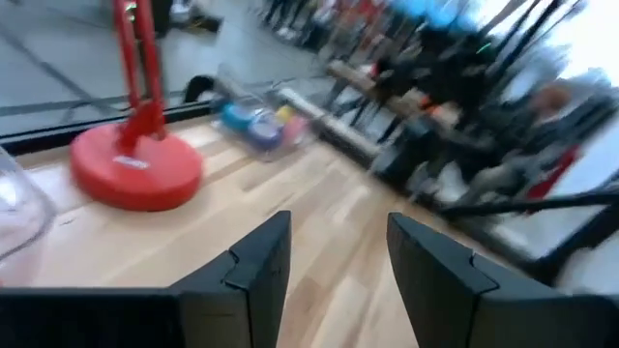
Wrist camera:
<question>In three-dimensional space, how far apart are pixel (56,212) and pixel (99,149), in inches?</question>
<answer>That's roughly 3.4 inches.</answer>
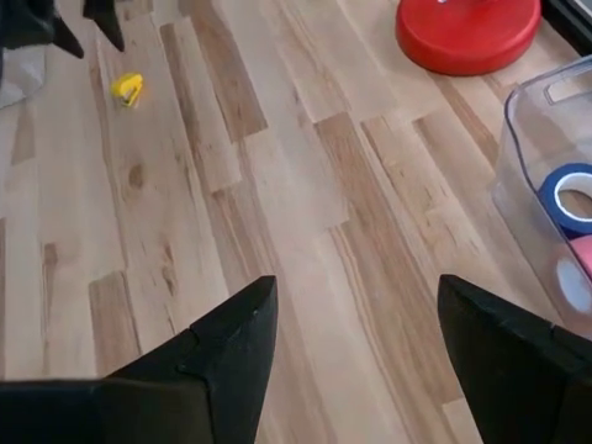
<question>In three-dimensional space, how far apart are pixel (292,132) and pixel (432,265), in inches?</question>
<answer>That's roughly 7.8 inches.</answer>
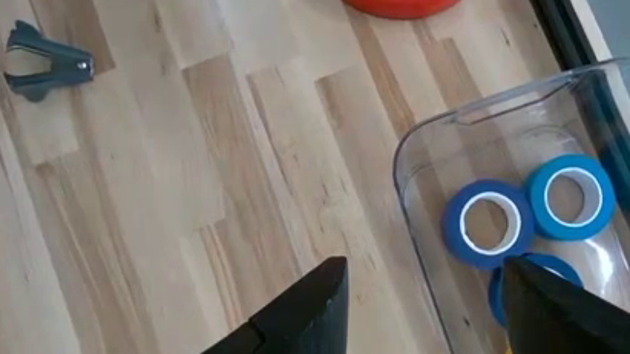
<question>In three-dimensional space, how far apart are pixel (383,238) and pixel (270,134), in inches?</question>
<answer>That's roughly 4.5 inches.</answer>
